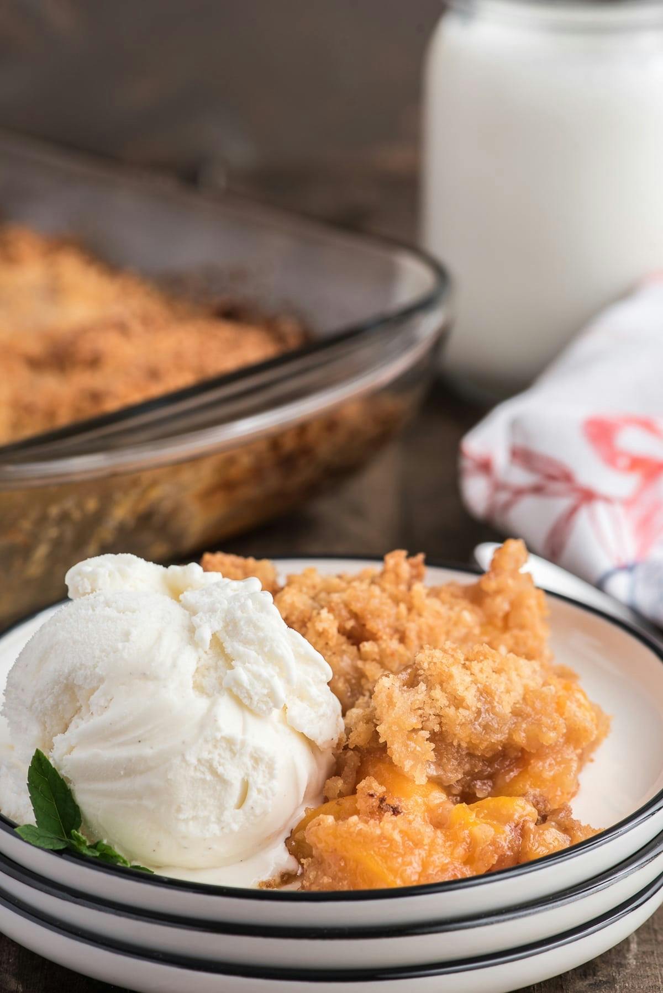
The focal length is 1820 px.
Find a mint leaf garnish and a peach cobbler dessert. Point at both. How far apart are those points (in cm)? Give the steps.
Mint leaf garnish: at (61, 817), depth: about 37.9 cm
Peach cobbler dessert: at (435, 722), depth: about 40.0 cm
Gap in the image plane: about 8.1 cm
Depth gap = 40.0 - 37.9 = 2.1 cm
Straight-line distance = sqrt(gap in the image plane^2 + depth gap^2) = sqrt(8.1^2 + 2.1^2) = 8.4 cm
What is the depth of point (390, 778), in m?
0.396
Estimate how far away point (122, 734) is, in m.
0.385
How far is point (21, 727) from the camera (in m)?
0.398
